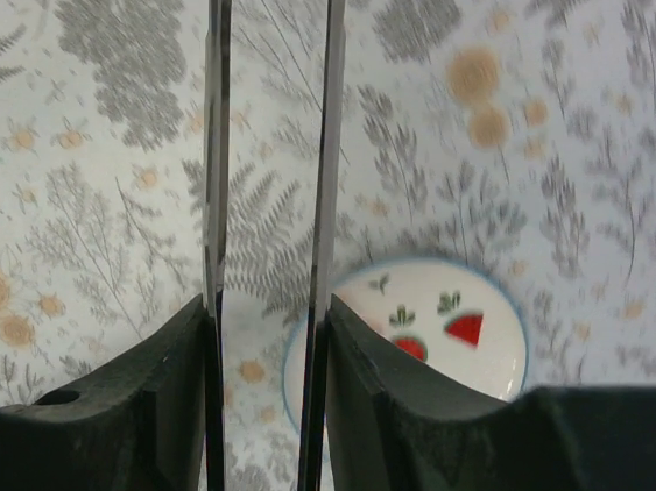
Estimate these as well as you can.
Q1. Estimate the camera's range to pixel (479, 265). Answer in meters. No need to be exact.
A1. It's 0.43 m away.

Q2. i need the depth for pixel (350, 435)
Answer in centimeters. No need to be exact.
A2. Looks like 9 cm.

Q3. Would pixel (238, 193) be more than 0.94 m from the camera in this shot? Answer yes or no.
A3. no

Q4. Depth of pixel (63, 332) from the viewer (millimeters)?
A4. Pixel (63, 332) sits about 390 mm away.

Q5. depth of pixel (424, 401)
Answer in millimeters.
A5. 73 mm from the camera.

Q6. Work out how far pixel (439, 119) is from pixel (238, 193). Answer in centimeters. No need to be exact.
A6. My estimate is 16 cm.

